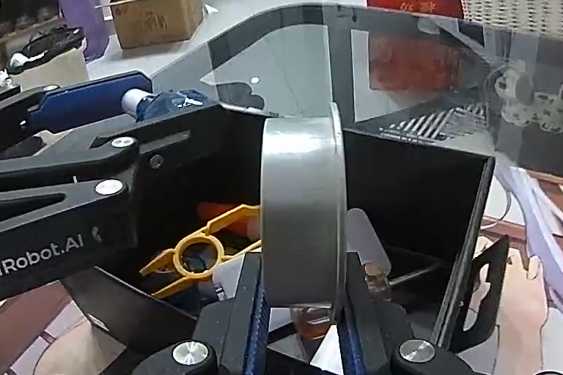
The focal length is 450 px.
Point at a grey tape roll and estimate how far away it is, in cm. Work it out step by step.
Location: (305, 183)
Endpoints: (303, 118), (303, 304)
Apparent size = 304 - 118 = 186 px
Real size ≈ 4.1 cm
Depth = focal length × real size / apparent size = 450 × 4.1 / 186 = 9.9 cm
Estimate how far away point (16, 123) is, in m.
0.167
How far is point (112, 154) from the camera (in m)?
0.123
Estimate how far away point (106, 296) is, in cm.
16.4
